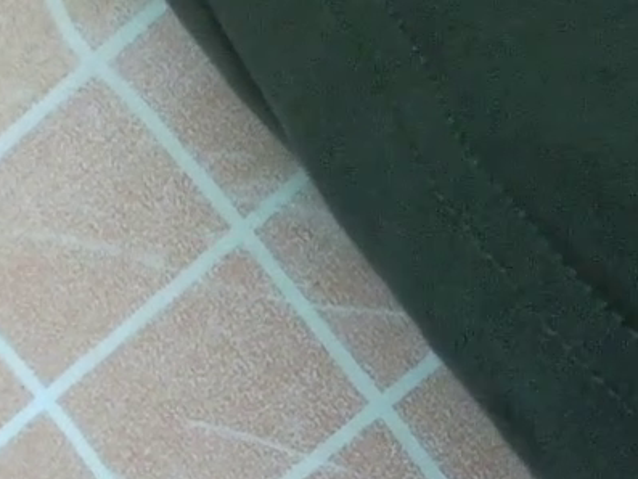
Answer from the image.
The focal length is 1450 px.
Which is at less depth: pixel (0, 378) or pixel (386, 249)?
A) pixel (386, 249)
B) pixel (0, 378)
A
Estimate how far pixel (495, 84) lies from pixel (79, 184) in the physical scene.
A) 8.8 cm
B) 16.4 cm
A
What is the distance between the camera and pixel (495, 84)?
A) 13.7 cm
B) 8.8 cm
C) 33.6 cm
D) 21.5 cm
D
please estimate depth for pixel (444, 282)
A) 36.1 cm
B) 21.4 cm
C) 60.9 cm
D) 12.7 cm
B
